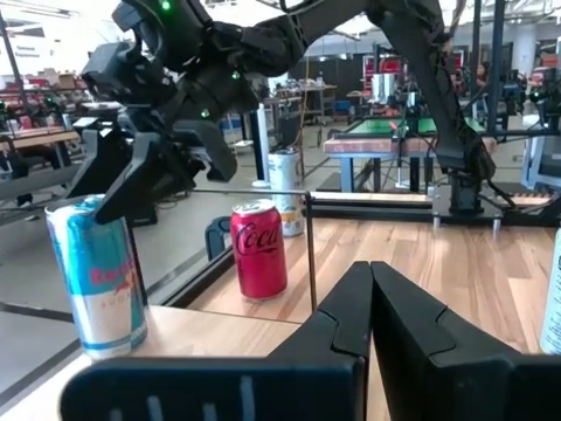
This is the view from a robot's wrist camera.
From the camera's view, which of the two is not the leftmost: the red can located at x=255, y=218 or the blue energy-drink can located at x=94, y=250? the red can
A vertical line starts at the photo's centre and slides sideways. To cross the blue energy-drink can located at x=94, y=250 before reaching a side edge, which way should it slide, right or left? left
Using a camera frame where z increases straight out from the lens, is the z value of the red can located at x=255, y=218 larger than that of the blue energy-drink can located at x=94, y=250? yes
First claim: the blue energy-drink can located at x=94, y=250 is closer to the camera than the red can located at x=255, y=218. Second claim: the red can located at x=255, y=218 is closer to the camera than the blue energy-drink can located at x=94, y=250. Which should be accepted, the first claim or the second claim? the first claim
